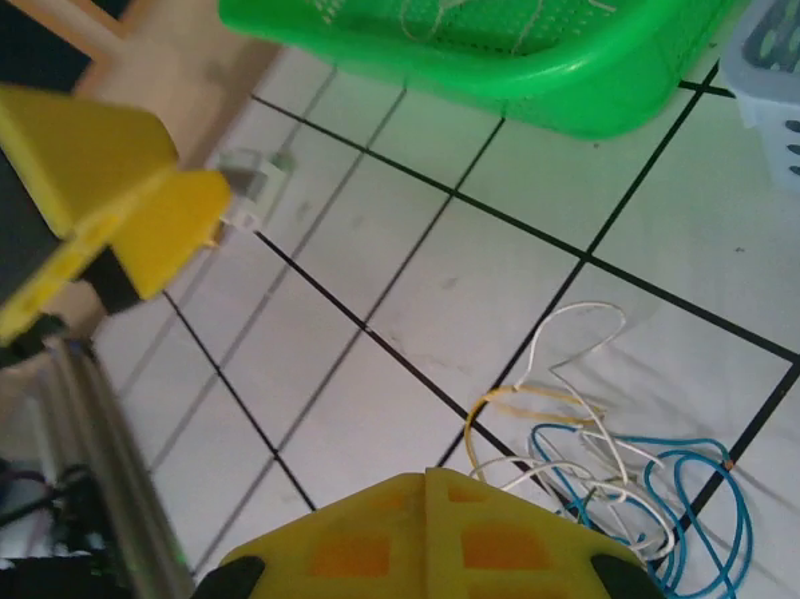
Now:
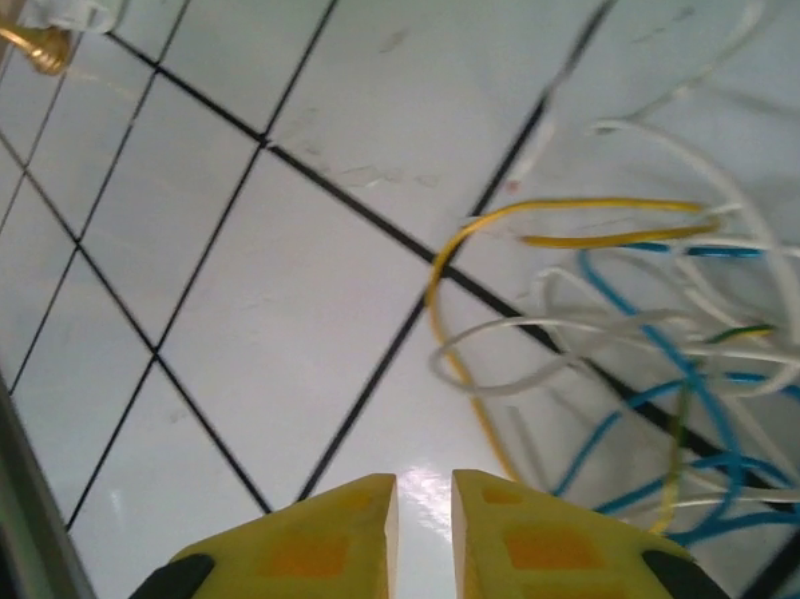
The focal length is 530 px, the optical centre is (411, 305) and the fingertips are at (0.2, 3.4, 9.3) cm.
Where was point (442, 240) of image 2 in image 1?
[470, 405]
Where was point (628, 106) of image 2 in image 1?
[573, 349]
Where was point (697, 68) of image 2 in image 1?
[607, 336]
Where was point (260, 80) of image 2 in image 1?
[364, 287]
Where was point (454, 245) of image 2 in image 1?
[477, 409]
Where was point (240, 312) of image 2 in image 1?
[340, 433]
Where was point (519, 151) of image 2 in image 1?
[516, 360]
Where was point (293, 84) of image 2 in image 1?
[386, 294]
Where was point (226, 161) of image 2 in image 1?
[337, 333]
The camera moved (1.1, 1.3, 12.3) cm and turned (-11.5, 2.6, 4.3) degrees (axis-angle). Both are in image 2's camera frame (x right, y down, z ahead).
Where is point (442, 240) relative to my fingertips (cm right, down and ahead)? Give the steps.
Same point in image 1: (470, 405)
Lens distortion: small
Corrected for the turn = (470, 405) rotated by (11.5, -2.6, -4.3) degrees = (448, 294)
Shift in y = 294 - 240 = 54 px
Pixels from centre = 294 - 305 = -11 px
Depth = (focal length · move down - pixels from centre · move ahead) / shift = (530 · 1.3 - (-11) · 12.3) / 54 = (689 - (-135.3)) / 54 = 824.3 / 54 = 15.3 cm
Right of the camera = (x - centre x) · depth / focal length = (442 - 411) · 15.3 / 530 = 0.9 cm
Down from the camera = (y - centre y) · depth / focal length = (240 - 305) · 15.3 / 530 = -1.9 cm
Offset = (right, down, depth) - fingertips = (0.9, -1.9, 15.3) - (0.2, 3.4, 9.3) = (0.7, -5.3, 6.0) cm
Is that point where the fingertips would close? no
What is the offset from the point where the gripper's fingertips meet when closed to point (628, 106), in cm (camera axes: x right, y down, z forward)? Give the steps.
Same point in image 1: (573, 349)
Lens distortion: small
Corrected for the turn = (573, 349) rotated by (11.5, -2.6, -4.3) degrees = (547, 231)
Shift in y = 231 - 106 = 125 px
Pixels from centre = 231 - 305 = -74 px
Depth = (focal length · move down - pixels from centre · move ahead) / shift = (530 · 1.3 - (-74) · 12.3) / 125 = (689 - (-910.2)) / 125 = 1599.2 / 125 = 12.8 cm
Right of the camera = (x - centre x) · depth / focal length = (628 - 411) · 12.8 / 530 = 5.2 cm
Down from the camera = (y - centre y) · depth / focal length = (106 - 305) · 12.8 / 530 = -4.8 cm
Offset = (right, down, depth) - fingertips = (5.2, -4.8, 12.8) - (0.2, 3.4, 9.3) = (5.0, -8.2, 3.5) cm
Is that point where the fingertips would close? no
